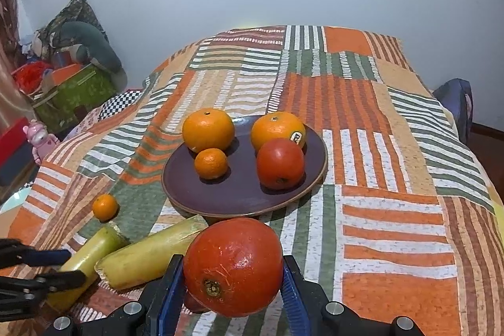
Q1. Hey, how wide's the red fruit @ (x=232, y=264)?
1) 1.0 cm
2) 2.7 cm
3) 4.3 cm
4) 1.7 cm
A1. 3

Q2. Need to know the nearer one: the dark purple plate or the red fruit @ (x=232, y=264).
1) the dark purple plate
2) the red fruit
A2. 2

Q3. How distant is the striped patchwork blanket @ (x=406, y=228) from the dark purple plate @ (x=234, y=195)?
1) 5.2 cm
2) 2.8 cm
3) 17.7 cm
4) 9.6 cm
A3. 3

